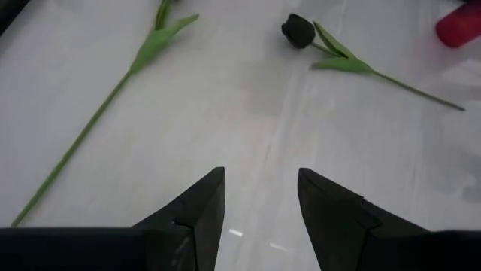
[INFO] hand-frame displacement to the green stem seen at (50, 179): 19 cm left, 6 cm down, 10 cm forward
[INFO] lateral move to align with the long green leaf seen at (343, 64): 13 cm right
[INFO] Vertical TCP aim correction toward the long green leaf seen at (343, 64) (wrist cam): Up
